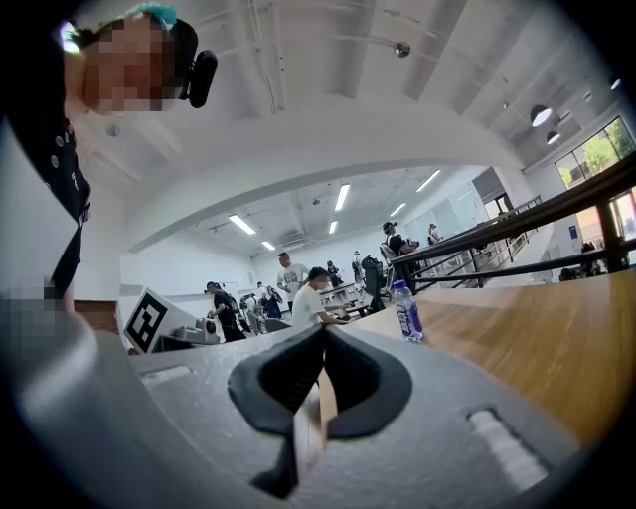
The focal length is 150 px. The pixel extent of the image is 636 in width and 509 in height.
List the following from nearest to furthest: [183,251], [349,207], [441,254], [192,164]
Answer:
[441,254] → [192,164] → [183,251] → [349,207]

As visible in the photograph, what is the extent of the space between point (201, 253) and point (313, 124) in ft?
13.108

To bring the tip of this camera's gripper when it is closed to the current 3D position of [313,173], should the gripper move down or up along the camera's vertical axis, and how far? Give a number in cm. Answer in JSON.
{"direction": "up", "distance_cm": 91.2}

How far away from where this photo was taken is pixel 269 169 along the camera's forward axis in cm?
154.1

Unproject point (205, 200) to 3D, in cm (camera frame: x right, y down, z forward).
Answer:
(-136.6, -59.9, 146.2)

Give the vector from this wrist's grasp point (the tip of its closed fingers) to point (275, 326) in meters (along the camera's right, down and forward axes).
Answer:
(-0.432, 0.674, 1.220)

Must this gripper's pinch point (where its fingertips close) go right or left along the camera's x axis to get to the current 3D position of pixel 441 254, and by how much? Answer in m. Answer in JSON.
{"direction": "right", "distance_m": 0.809}

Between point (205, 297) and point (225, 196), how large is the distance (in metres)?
3.082

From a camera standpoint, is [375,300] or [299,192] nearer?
[375,300]

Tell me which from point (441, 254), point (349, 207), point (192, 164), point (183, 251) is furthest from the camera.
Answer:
point (349, 207)

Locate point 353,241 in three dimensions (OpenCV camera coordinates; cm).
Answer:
(113.0, -35.8, 524.1)

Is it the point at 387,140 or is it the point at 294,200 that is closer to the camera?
the point at 387,140

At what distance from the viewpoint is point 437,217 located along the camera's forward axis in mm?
4545

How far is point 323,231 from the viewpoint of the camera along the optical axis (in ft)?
17.574

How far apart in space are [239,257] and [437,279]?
5830mm

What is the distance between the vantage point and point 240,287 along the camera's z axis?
15.894 ft

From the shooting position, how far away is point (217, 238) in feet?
13.323

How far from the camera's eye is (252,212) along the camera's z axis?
3775mm

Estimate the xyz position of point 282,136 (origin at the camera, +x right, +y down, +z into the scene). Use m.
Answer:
(-0.500, -1.482, 1.639)

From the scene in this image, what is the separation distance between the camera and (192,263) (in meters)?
3.032

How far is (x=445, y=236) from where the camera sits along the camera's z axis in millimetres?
4394

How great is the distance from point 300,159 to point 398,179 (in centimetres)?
381.9

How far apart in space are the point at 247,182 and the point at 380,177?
3704 millimetres

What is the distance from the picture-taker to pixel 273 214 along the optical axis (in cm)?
415.2

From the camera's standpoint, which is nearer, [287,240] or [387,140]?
[387,140]

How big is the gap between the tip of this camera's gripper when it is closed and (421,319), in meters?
0.655

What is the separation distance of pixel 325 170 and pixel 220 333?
14.383 feet
